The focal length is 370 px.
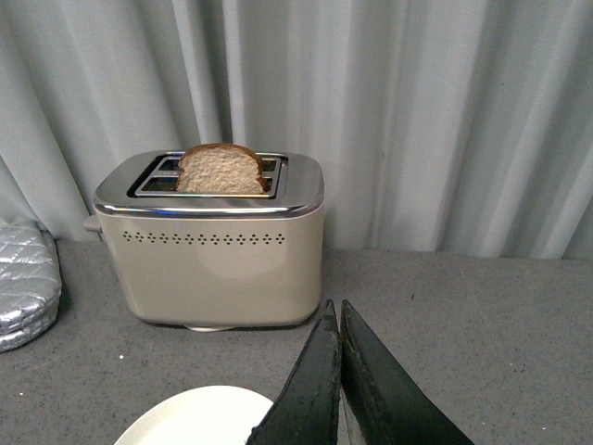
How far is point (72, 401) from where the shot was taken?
387 mm

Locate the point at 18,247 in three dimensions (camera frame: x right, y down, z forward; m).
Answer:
(-0.430, 0.031, 0.565)

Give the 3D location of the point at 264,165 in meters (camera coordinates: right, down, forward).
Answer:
(-0.041, -0.077, 0.464)

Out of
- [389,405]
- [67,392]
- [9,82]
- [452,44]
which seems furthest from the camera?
[9,82]

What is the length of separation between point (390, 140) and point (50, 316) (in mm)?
535

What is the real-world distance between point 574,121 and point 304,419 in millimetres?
636

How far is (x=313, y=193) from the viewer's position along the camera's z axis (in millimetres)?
395

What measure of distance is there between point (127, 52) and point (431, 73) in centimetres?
39.2

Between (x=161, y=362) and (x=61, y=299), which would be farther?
(x=61, y=299)

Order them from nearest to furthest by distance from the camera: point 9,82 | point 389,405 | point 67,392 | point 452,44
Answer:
1. point 389,405
2. point 67,392
3. point 452,44
4. point 9,82

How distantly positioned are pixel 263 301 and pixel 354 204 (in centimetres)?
24.6

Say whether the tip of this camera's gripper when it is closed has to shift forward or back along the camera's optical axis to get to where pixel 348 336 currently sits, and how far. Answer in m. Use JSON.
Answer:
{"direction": "back", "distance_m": 0.018}

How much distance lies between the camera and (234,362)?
428 millimetres

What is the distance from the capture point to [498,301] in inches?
20.11

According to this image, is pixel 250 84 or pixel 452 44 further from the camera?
pixel 250 84

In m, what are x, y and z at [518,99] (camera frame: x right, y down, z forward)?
(0.302, -0.174, 0.499)

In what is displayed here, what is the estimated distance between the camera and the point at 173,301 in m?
0.433

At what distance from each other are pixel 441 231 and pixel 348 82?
0.939 ft

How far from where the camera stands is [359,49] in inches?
18.41

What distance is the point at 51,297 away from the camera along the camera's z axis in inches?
18.19

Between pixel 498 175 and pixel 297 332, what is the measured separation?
37.9 cm

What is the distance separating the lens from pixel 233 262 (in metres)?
0.397

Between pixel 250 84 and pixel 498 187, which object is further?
pixel 498 187

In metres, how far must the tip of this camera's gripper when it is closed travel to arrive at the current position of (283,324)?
0.367

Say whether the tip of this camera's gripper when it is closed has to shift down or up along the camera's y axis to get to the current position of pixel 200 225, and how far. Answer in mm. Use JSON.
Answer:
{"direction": "up", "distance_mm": 24}

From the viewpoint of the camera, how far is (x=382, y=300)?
0.514 metres

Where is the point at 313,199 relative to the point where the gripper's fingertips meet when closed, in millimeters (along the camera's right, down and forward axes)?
(9, -51, 284)
